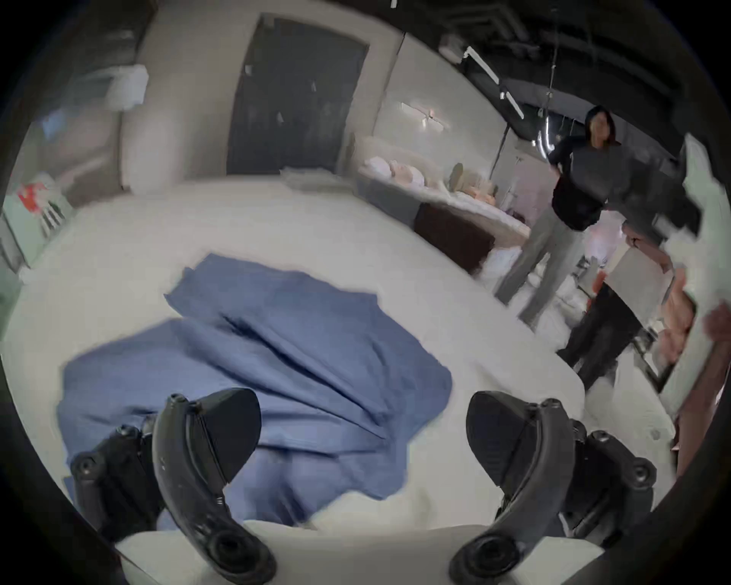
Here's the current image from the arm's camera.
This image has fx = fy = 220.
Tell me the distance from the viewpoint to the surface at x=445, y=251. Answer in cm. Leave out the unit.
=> 161.3
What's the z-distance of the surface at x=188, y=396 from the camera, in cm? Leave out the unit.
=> 14.8
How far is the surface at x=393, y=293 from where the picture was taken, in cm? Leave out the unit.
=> 42.4
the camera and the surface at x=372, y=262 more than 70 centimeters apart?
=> No
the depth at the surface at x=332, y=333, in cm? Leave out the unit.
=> 30.0
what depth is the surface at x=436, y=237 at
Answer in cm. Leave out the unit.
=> 165.9
